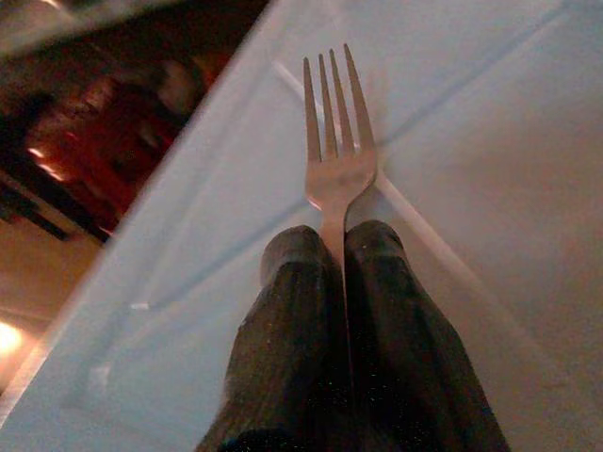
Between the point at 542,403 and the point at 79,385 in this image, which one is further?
the point at 79,385

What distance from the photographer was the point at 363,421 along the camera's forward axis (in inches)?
2.52

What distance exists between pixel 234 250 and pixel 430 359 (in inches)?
3.19

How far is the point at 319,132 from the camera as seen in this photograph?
13.4 cm

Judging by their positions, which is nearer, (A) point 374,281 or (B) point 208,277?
(A) point 374,281

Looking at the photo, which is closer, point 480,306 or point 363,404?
point 363,404

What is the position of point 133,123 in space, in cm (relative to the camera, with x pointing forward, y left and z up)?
(88.2, 38.9, 22.6)

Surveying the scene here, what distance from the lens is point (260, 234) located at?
0.421 ft

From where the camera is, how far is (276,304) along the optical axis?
6.6 cm

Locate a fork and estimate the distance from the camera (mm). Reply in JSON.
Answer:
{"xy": [335, 151], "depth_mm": 125}

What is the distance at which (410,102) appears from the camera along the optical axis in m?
0.139

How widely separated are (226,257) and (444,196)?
0.233 ft

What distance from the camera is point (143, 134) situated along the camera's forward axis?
0.901m

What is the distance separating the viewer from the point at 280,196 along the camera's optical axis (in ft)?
0.444

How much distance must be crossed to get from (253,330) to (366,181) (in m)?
0.064

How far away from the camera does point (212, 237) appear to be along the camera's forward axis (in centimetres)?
13.2

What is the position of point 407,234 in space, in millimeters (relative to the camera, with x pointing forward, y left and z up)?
(111, -31, -4)

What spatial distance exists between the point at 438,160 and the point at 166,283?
9.7 cm
